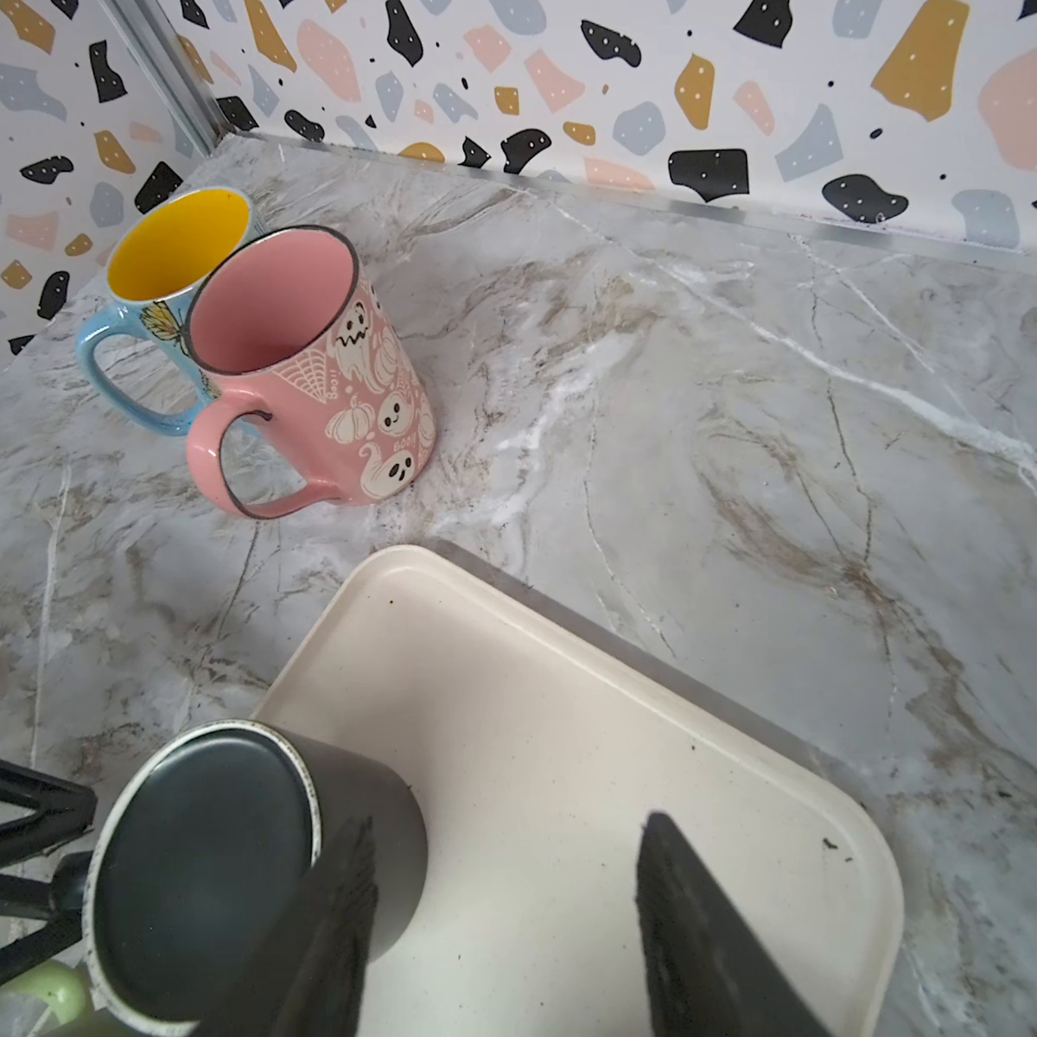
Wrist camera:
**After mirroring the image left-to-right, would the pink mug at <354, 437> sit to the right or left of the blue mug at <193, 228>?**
left

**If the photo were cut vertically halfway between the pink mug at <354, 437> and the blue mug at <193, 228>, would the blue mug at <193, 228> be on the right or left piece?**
left

